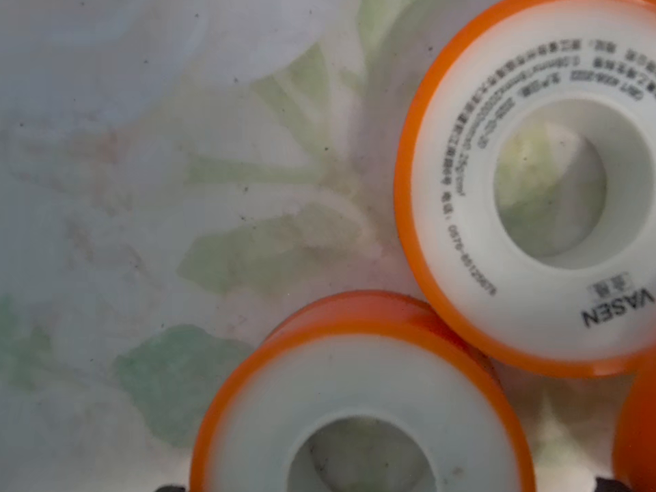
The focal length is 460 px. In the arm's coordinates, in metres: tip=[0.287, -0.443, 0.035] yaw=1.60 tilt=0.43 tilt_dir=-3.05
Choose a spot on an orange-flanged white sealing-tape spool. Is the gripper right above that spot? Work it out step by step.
Orange-flanged white sealing-tape spool: pixel (364, 372)
Where the gripper would land: (390, 443)
Gap right in the picture: about -0.003 m
Gap up in the picture: about 0.024 m
Picture right, in the arm's axes = (cos(yaw), sin(yaw)) = (cos(1.60), sin(1.60)) = (-0.029, 1.000)
Picture up, in the arm's axes = (-sin(yaw), cos(yaw)) = (-1.000, -0.029)
Move = gap right * picture right + gap up * picture up = -0.003 * (-0.029, 1.000) + 0.024 * (-1.000, -0.029) = (-0.024, -0.004) m
New position = tip + move = (0.287, -0.443) + (-0.024, -0.004) = (0.263, -0.447) m
Length of the move = sqrt((-0.024)^2 + (-0.004)^2) = 0.024 m
Lined up (within 0.02 m)? 0.024 >= 0.02, so no
